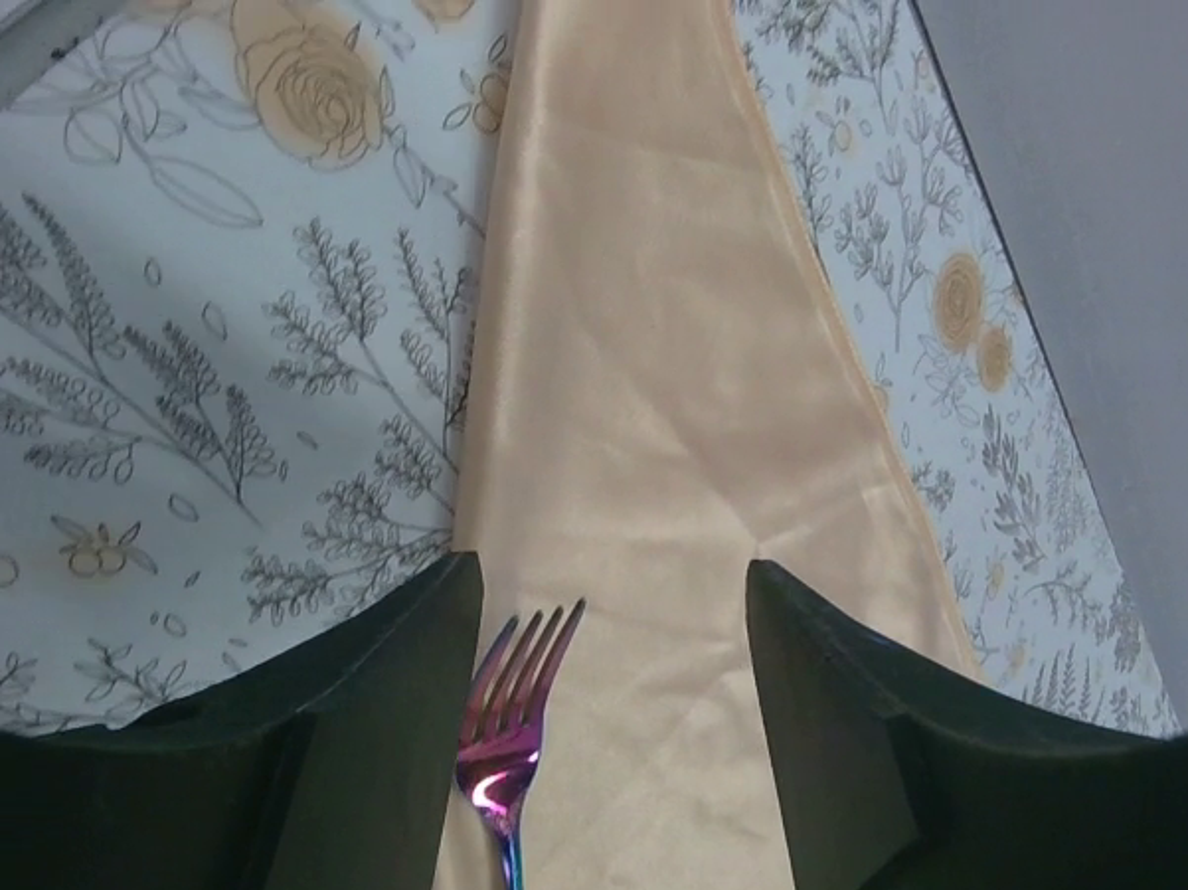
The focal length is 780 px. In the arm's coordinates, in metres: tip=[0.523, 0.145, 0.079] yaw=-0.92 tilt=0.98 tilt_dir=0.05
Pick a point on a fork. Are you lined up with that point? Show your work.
Fork: at (503, 726)
Where the gripper would land if it went straight down: (471, 535)
Gap right in the picture ≈ 0.008 m
Gap up in the picture ≈ -0.051 m
Picture right, in the arm's axes = (cos(yaw), sin(yaw)) = (cos(-0.92), sin(-0.92)) = (0.606, -0.796)
Picture up, in the arm's axes = (-sin(yaw), cos(yaw)) = (0.796, 0.606)
Move = gap right × picture right + gap up × picture up = 0.008 × (0.606, -0.796) + (-0.051) × (0.796, 0.606) = (-0.036, -0.037) m
Target = tip + move = (0.523, 0.145) + (-0.036, -0.037) = (0.487, 0.108) m
Distance to move = √((-0.036)² + (-0.037)²) = 0.052 m
Lined up (within 0.02 m)? 0.052 ≥ 0.02, so no
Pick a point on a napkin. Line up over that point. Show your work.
Napkin: at (675, 424)
Where the gripper would land if it went straight down: (471, 535)
Gap right in the picture ≈ 0.066 m
Gap up in the picture ≈ 0.025 m
Picture right, in the arm's axes = (cos(yaw), sin(yaw)) = (cos(-0.92), sin(-0.92)) = (0.606, -0.796)
Picture up, in the arm's axes = (-sin(yaw), cos(yaw)) = (0.796, 0.606)
Move = gap right × picture right + gap up × picture up = 0.066 × (0.606, -0.796) + 0.025 × (0.796, 0.606) = (0.060, -0.037) m
Target = tip + move = (0.523, 0.145) + (0.060, -0.037) = (0.583, 0.108) m
Distance to move = √(0.060² + (-0.037)²) = 0.070 m
Already lined up (within 0.02 m)? 0.070 ≥ 0.02, so no
